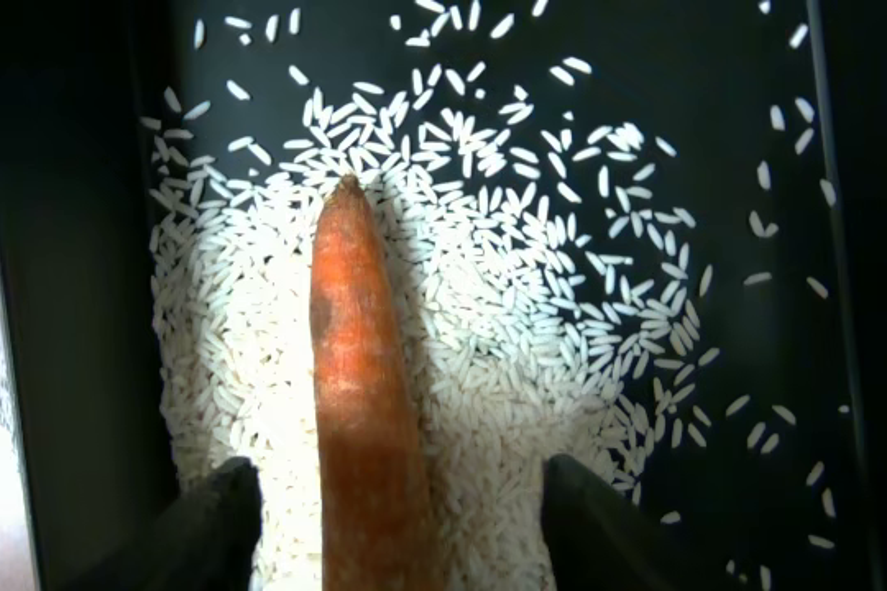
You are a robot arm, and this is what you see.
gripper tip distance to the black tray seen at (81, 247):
7.9 cm
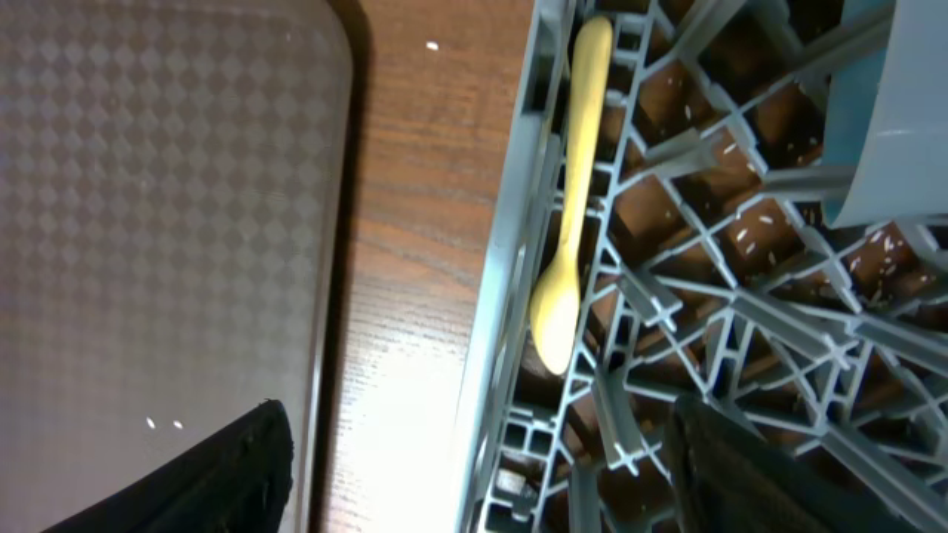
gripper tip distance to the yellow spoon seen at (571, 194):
14.8 cm
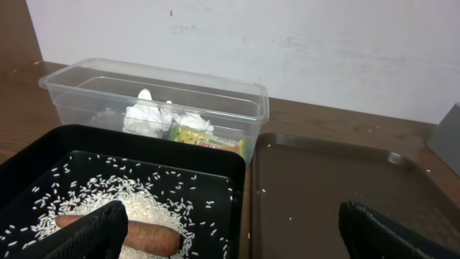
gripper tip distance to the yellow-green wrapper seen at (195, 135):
23.6 cm
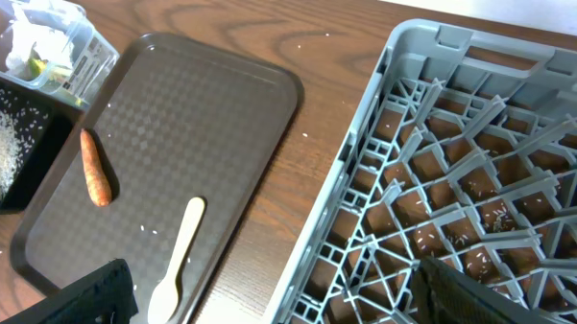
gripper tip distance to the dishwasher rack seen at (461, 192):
31.1 cm
